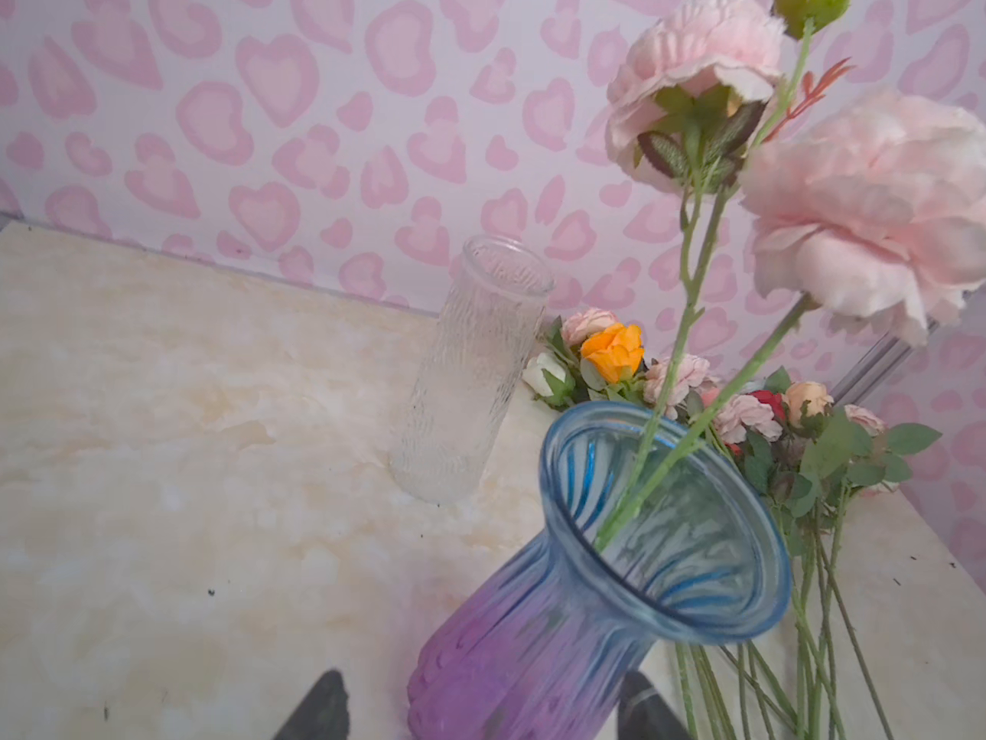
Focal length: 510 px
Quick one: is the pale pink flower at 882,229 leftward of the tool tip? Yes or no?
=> No
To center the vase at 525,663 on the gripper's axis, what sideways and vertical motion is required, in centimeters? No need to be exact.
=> Right: 2cm, down: 11cm
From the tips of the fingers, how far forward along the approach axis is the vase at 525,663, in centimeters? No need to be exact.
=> 9cm
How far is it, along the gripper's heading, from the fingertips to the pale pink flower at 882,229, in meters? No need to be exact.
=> 0.09m
